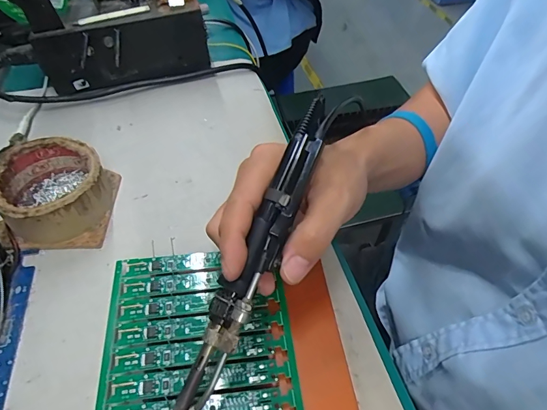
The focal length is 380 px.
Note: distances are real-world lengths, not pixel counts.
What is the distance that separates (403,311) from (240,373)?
0.201m

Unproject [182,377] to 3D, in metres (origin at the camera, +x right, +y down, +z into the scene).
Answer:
(-0.056, 0.107, 0.235)

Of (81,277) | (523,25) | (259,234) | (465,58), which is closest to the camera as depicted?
(259,234)

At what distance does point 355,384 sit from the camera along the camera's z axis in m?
0.244

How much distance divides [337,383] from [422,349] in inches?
4.47

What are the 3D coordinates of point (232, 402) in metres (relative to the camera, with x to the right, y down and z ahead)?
(-0.025, 0.118, 0.226)

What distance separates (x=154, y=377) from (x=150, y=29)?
34.2cm

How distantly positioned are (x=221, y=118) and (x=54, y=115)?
0.603 feet

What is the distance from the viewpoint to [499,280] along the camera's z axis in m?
0.275

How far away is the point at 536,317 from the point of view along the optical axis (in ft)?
0.795

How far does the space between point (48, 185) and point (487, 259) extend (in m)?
0.363

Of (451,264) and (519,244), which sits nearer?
(519,244)

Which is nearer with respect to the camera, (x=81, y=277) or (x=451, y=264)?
(x=81, y=277)

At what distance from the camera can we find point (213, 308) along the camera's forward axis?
0.222m

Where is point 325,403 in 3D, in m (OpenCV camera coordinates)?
(0.032, 0.125, 0.241)

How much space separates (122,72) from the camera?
42.3 cm

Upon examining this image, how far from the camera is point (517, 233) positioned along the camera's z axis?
0.821 ft

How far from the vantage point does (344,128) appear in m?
0.795

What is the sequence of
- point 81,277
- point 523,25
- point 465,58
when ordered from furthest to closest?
1. point 465,58
2. point 81,277
3. point 523,25

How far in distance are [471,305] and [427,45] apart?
261.9cm

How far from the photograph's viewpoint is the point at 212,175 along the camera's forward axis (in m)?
0.359

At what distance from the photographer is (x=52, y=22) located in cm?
38.0

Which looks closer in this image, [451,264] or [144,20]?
[451,264]
